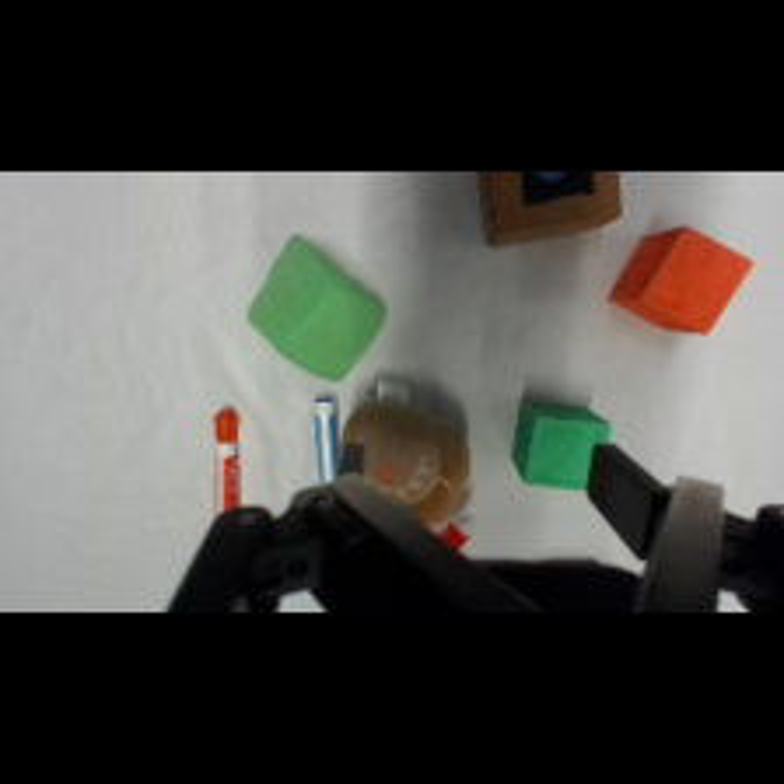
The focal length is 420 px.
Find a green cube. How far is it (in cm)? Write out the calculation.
Pixel: (313, 313)
Edges: (266, 277), (361, 348)
Size in the image = √((361 − 266)² + (348 − 277)²) = 119 px
Actual size ≈ 9.3 cm
Depth = focal length × actual size ÷ size in the image = 420 × 9.3 ÷ 119 = 32.8 cm
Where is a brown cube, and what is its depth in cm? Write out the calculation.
Pixel: (519, 204)
Edges: (484, 208), (621, 208)
Size in the image = 621 − 484 = 137 px
Actual size ≈ 9.3 cm
Depth = focal length × actual size ÷ size in the image = 420 × 9.3 ÷ 137 = 28.5 cm
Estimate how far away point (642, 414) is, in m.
0.359
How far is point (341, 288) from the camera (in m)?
0.309
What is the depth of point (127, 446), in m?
0.388
